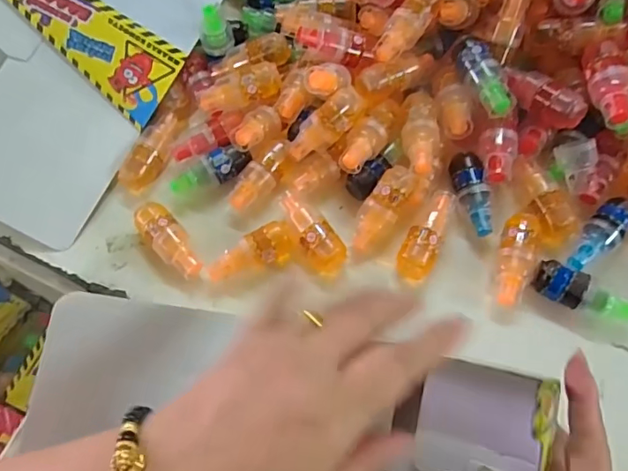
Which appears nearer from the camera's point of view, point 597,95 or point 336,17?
point 597,95

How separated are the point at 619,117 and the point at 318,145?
241 millimetres

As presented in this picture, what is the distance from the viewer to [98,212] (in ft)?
1.57

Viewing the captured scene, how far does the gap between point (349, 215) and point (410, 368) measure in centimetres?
25.9

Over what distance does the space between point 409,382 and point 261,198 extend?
0.28m

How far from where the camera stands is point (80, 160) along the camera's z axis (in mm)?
473

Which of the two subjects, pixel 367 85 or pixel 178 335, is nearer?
pixel 178 335

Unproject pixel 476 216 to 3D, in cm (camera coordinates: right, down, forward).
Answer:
(13.8, -1.6, 43.9)

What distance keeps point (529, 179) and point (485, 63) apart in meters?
0.11

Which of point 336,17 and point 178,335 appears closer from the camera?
point 178,335

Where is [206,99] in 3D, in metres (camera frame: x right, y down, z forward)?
(-0.098, -0.124, 0.472)

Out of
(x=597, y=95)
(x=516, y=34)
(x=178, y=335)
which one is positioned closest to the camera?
(x=178, y=335)

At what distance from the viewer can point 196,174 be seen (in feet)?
1.52

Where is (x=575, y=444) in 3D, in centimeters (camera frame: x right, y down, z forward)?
(14.4, 11.6, 28.6)

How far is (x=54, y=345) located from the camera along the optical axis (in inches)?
10.82

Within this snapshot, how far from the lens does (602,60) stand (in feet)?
1.39

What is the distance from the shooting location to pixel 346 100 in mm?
437

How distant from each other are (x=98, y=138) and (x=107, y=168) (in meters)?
0.03

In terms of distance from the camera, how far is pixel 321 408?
20.2 cm

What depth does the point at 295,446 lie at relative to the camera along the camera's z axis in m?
0.20

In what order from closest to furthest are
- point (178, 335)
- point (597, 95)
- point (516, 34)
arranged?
point (178, 335) → point (597, 95) → point (516, 34)

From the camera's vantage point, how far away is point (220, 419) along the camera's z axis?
0.669 ft

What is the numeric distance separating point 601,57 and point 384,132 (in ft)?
0.61
